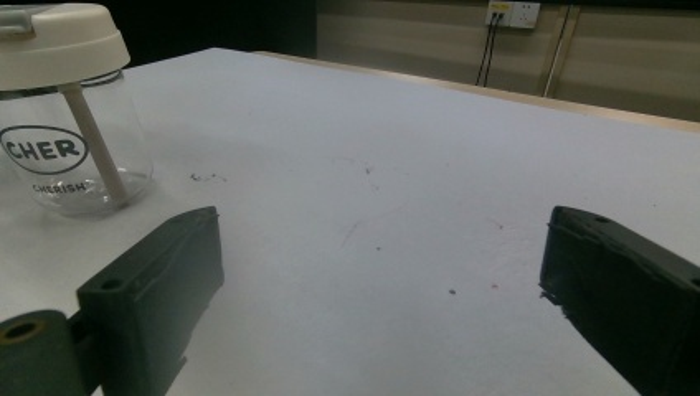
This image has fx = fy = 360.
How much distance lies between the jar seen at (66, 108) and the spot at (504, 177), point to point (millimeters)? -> approx. 281 mm
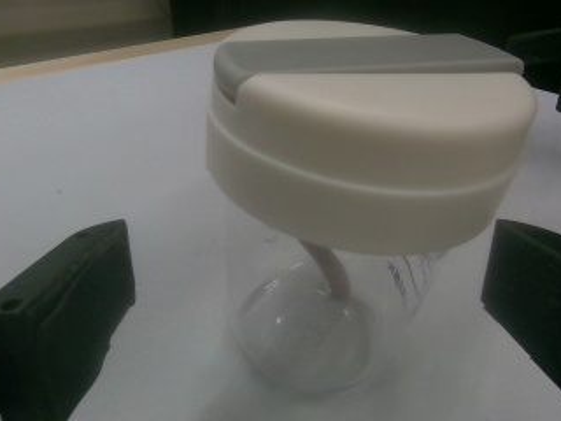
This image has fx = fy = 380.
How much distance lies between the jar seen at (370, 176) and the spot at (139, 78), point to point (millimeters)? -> approx. 360 mm
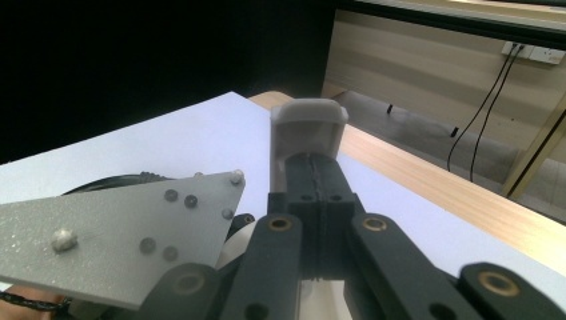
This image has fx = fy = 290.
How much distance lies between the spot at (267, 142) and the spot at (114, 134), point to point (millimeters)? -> approx. 224 mm
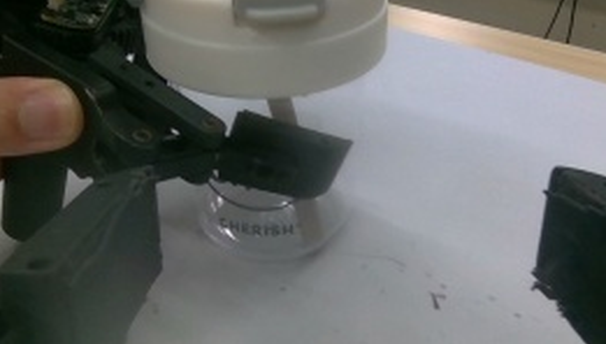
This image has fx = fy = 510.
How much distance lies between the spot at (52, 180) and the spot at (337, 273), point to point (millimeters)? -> approx. 114 mm
